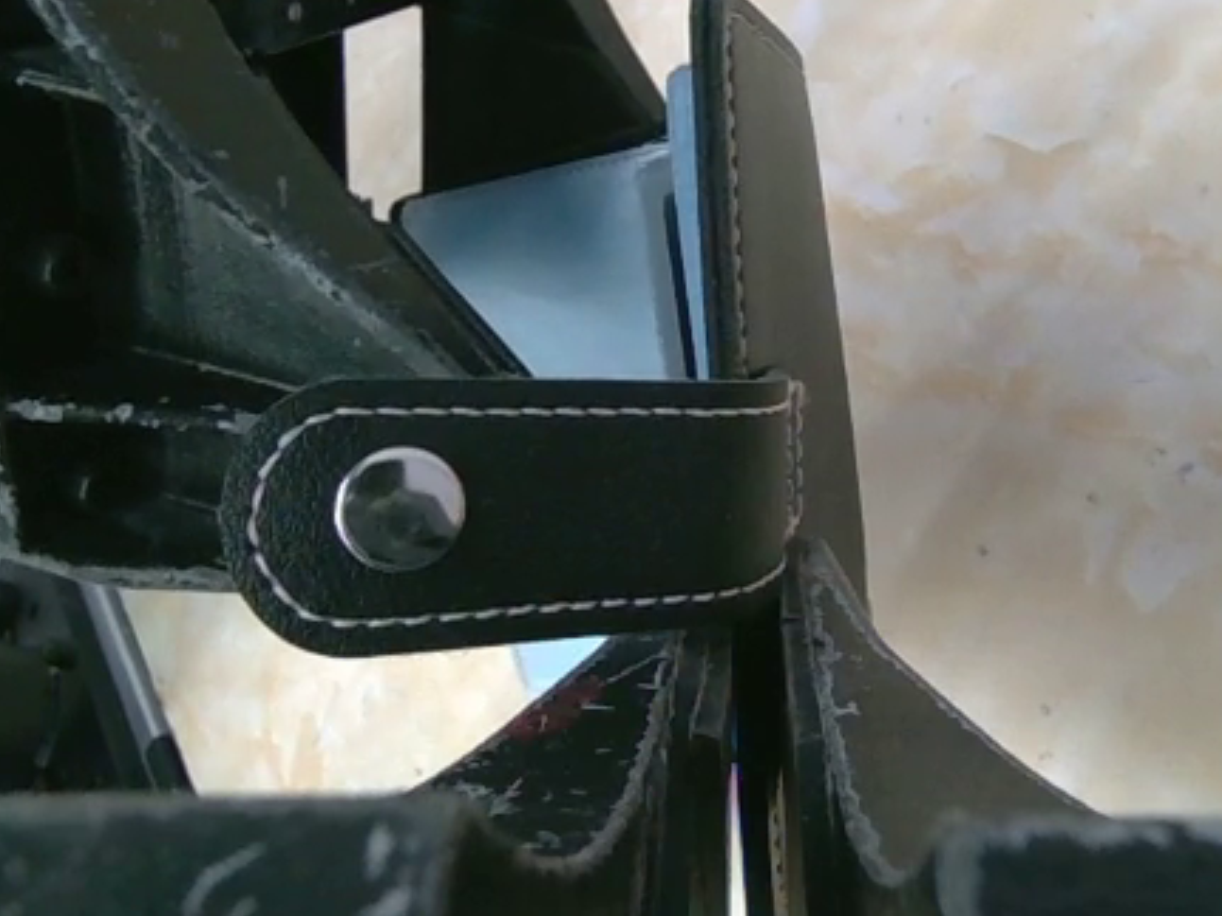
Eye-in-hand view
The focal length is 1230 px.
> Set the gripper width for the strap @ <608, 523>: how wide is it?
About 2.1 cm
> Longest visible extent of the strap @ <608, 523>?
About 4.8 cm
